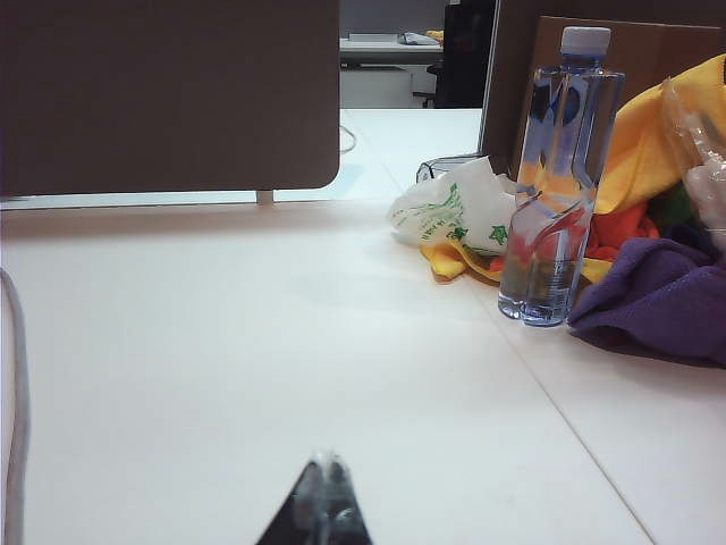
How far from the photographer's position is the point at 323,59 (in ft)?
2.035

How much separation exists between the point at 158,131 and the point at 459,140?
0.669 metres

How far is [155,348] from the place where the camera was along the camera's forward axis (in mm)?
408

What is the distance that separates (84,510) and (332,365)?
182 millimetres

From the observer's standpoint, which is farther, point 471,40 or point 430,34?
point 430,34

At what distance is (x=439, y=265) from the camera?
0.538m

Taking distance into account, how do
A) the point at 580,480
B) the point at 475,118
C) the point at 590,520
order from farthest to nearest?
the point at 475,118 > the point at 580,480 > the point at 590,520

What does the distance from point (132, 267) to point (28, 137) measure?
0.733 feet

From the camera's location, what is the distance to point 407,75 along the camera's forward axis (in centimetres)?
367.4

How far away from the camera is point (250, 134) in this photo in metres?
0.645

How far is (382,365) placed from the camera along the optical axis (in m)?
0.399

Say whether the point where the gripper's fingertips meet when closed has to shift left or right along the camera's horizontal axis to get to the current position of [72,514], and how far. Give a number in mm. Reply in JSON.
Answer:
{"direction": "left", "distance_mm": 147}

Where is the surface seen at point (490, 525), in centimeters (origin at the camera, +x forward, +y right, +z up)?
(27.6, 6.4, -13.5)

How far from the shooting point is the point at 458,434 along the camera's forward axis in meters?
0.335

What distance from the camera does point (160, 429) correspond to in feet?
1.081

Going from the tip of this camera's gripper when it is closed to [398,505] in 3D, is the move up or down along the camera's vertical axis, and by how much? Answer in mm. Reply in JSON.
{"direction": "down", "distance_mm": 92}

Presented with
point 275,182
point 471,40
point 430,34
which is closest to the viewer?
point 275,182

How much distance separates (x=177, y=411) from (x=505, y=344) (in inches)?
10.13

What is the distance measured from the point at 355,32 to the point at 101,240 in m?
3.583

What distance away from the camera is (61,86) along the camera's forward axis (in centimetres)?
57.9

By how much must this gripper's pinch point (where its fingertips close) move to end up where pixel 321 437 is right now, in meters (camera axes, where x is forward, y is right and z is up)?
(0.233, -0.022, -0.069)

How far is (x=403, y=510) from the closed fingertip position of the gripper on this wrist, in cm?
21.0

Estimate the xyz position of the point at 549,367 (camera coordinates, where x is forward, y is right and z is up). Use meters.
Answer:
(0.404, 0.141, -0.075)

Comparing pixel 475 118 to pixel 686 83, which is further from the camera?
pixel 475 118

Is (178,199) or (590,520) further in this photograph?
(178,199)

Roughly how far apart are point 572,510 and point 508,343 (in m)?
0.162

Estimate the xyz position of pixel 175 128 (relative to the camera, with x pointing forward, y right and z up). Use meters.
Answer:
(0.624, -0.234, 0.171)
